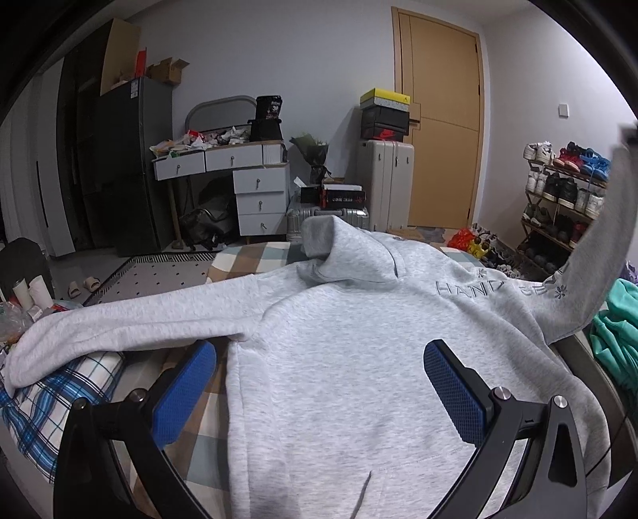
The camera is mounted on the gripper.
[INFO] camera-to-surface at (159, 425) distance: 55 millimeters
[INFO] depth order the surface at (190, 222) vs the surface at (413, 296) - farther: The surface at (190, 222)
[INFO] camera depth of the surface at (416, 394): 215 millimeters
[INFO] shallower of the surface at (502, 383) and the surface at (149, 285): The surface at (502, 383)
